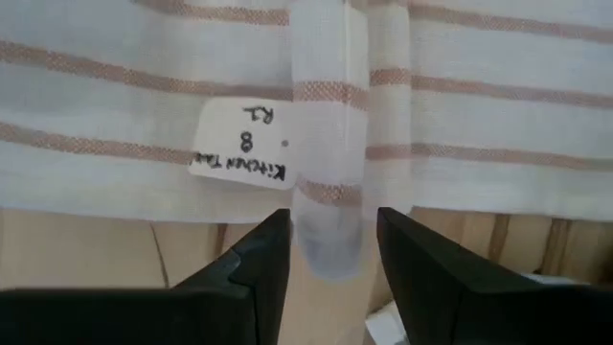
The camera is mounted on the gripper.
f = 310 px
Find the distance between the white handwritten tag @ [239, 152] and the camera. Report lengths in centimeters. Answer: Close to 13.0 centimeters.
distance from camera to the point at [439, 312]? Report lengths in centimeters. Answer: About 6.7 centimeters from the camera.
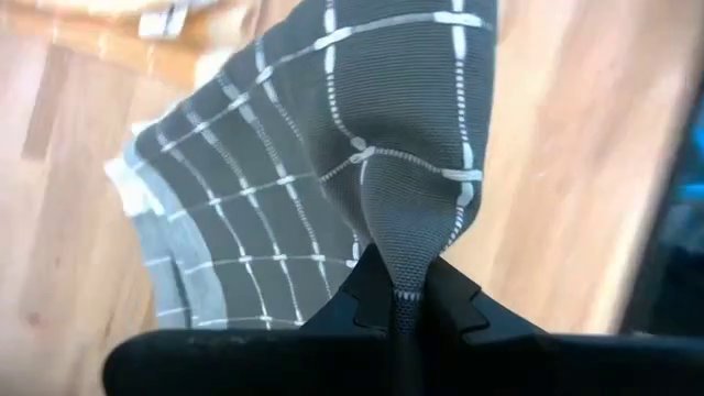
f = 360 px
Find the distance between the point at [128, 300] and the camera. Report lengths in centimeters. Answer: Close to 23.5 centimeters.
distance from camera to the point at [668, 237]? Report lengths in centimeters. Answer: About 24.7 centimeters from the camera.
